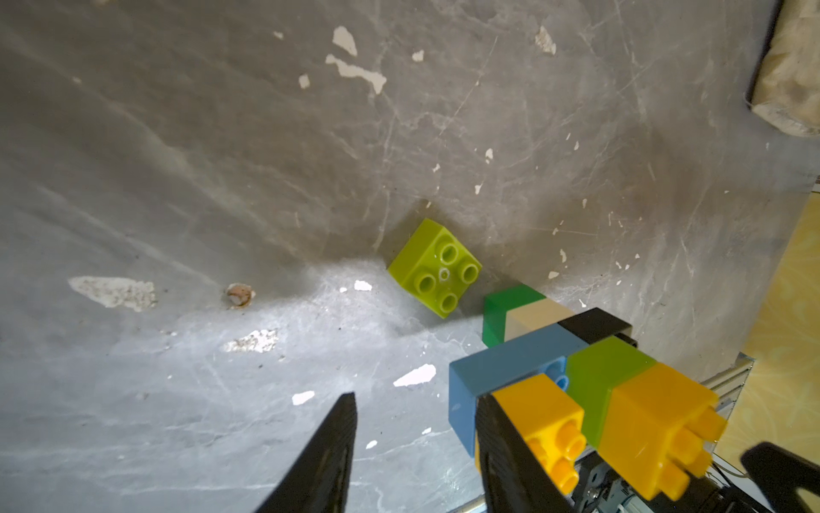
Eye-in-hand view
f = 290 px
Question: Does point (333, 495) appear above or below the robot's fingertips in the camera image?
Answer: below

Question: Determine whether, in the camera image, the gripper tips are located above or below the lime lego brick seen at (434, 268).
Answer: below

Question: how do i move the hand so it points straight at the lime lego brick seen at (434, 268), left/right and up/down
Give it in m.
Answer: 0.010 m right / 0.024 m up

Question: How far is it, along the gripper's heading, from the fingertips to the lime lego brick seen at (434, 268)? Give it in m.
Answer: 0.050 m

